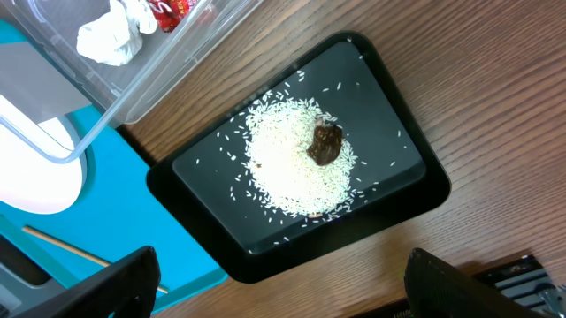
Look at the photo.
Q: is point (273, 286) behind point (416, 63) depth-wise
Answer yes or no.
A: Yes.
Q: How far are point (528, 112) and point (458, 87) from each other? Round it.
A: 7 cm.
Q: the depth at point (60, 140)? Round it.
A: 34 cm.
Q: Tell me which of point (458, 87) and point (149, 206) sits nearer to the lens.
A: Point (458, 87).
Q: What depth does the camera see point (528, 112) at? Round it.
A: 26 cm.
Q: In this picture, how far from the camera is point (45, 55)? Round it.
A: 29 cm.
